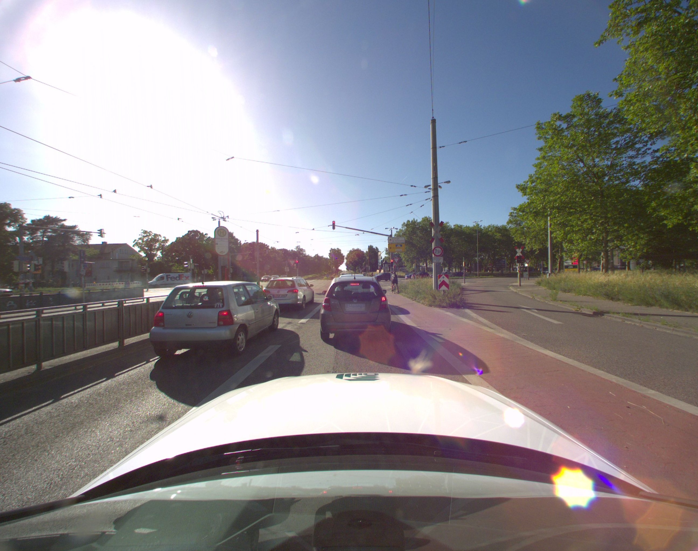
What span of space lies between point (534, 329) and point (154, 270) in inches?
2491

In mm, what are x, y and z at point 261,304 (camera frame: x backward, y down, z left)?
(-6328, 733, 2248)

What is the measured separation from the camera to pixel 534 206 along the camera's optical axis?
2156 cm

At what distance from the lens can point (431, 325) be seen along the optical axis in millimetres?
7805

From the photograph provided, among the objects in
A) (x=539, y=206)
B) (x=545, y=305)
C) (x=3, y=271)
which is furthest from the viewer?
(x=3, y=271)

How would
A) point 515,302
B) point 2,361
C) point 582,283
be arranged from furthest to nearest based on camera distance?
point 582,283 → point 515,302 → point 2,361

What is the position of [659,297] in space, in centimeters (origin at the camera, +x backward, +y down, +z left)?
(-945, 86, -1107)

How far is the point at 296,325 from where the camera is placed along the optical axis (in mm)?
7938

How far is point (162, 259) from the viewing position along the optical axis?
191 feet

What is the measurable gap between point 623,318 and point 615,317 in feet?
1.16

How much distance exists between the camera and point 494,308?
11.5m

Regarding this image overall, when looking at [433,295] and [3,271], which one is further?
[3,271]

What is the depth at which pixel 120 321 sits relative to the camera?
18.5 ft

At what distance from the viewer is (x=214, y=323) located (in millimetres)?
4821

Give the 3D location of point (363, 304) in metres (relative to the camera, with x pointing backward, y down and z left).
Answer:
(-5.89, 0.68, -0.23)

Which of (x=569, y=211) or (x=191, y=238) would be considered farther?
(x=191, y=238)

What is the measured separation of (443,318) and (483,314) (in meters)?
2.05

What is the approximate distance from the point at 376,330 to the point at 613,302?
40.1 ft

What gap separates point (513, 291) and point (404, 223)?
57865 mm

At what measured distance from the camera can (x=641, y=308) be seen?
32.0ft

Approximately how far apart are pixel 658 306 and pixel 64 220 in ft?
340

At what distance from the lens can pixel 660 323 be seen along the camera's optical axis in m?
7.31

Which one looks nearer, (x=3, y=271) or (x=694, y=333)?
(x=694, y=333)
